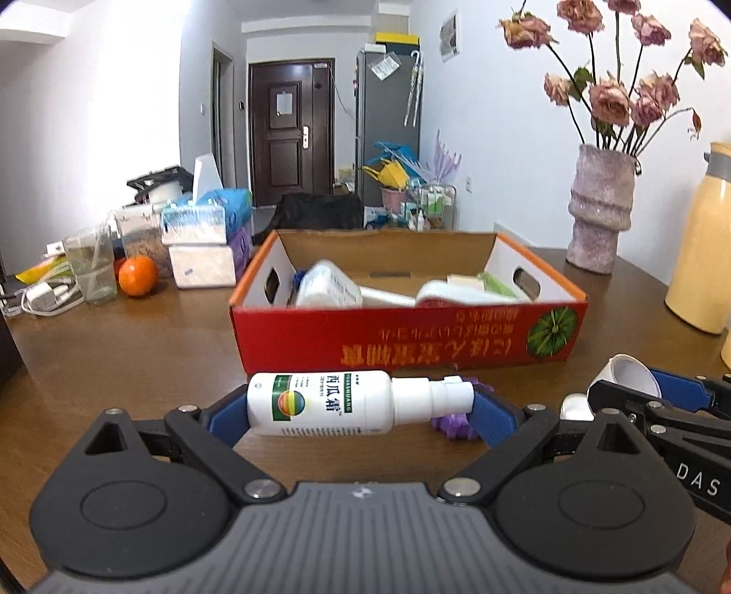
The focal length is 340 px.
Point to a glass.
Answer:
(92, 270)

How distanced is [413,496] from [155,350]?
0.352 m

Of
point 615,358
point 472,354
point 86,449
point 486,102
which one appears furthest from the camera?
point 486,102

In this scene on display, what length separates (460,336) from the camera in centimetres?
28.3

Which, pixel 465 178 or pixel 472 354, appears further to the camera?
pixel 465 178

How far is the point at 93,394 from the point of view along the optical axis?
0.805 ft

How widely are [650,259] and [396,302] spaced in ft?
2.395

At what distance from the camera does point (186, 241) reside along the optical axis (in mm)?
420

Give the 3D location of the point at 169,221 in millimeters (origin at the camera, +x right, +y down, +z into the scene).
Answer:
(-266, -114, 406)

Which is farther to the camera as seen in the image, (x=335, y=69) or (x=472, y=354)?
(x=335, y=69)

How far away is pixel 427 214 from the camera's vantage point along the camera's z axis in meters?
1.969

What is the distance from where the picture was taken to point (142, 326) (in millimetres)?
361

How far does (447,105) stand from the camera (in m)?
2.018

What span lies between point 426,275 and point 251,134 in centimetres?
455.9

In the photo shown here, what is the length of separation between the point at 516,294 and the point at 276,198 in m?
4.644

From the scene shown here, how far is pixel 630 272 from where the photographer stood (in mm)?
579

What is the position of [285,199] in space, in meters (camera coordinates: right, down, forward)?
(-0.421, -0.572, 1.757)

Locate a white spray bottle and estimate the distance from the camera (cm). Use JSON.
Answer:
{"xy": [329, 403], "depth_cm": 12.8}

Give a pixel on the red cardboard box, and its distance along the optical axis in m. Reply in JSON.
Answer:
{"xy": [411, 347], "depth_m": 0.284}

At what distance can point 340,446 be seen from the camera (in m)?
0.228
